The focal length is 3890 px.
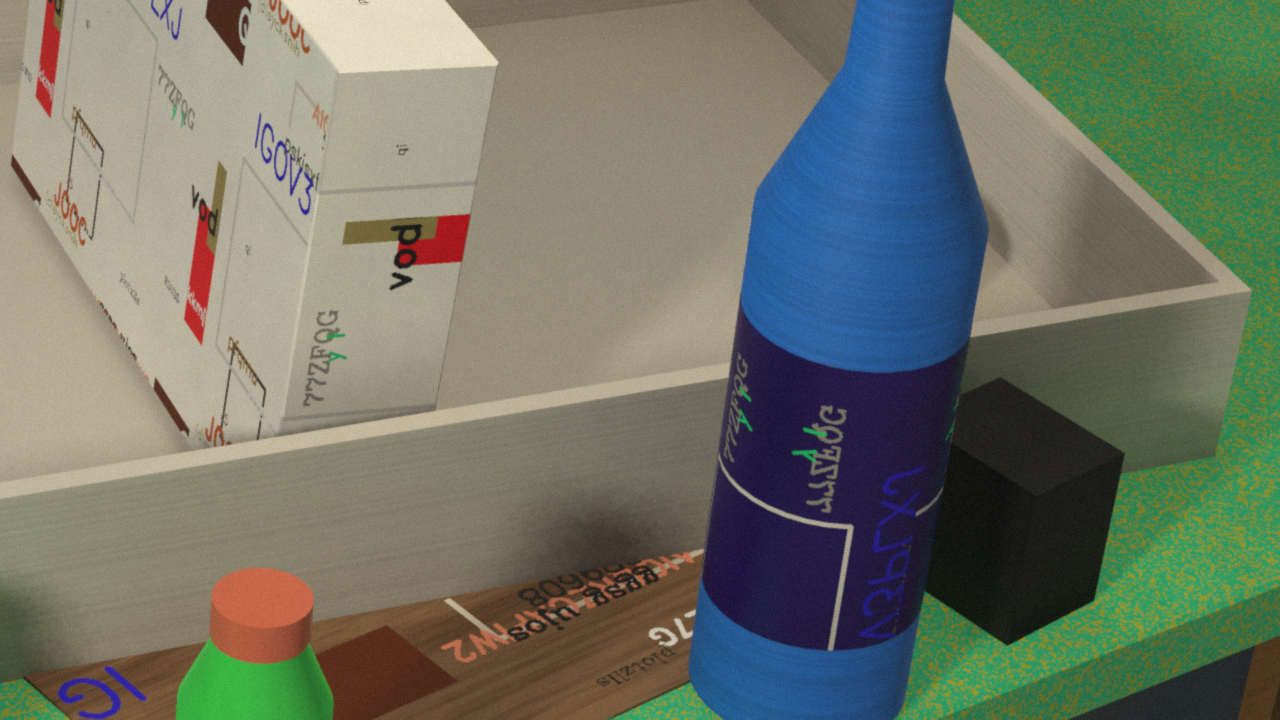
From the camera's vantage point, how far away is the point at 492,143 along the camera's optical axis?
5.382 ft

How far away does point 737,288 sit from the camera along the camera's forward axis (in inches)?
61.47

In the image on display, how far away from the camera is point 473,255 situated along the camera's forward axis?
1561 millimetres

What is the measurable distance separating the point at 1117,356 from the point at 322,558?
31.7 centimetres

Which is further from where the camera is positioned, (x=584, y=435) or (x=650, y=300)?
(x=650, y=300)

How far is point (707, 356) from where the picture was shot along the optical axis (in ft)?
4.971

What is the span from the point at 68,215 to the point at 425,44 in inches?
10.59

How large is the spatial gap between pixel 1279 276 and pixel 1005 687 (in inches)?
13.16

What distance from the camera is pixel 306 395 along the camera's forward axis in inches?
52.51

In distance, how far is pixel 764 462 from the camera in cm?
126.5

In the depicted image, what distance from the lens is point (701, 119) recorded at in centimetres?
167.8

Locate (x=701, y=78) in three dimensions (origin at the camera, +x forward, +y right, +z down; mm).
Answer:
(1711, 27, -124)

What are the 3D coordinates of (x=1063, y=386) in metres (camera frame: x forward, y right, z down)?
(1.443, 0.157, 0.010)

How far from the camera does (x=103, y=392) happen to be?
1448mm

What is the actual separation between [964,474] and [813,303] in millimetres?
163

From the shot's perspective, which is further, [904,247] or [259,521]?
[259,521]

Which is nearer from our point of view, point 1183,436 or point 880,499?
point 880,499
